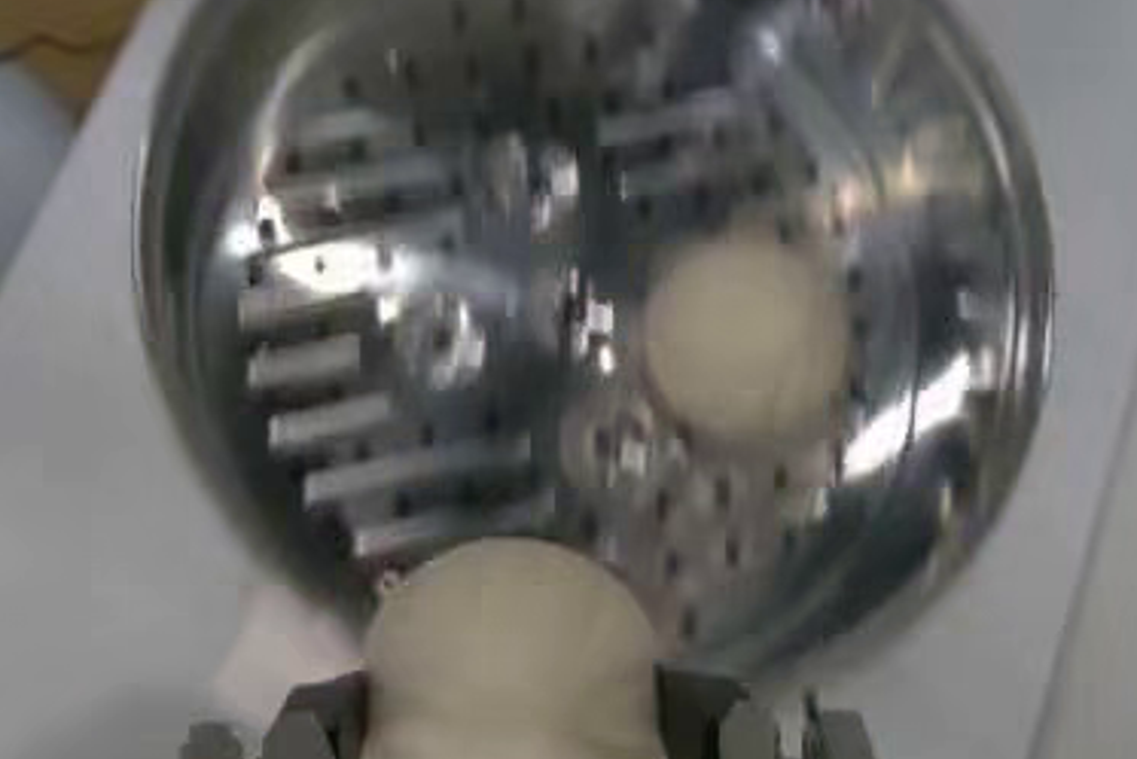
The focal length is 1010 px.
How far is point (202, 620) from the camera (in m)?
0.491
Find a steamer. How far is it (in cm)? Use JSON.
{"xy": [422, 269], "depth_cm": 38.0}
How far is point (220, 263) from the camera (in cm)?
35.9
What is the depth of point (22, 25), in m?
1.302
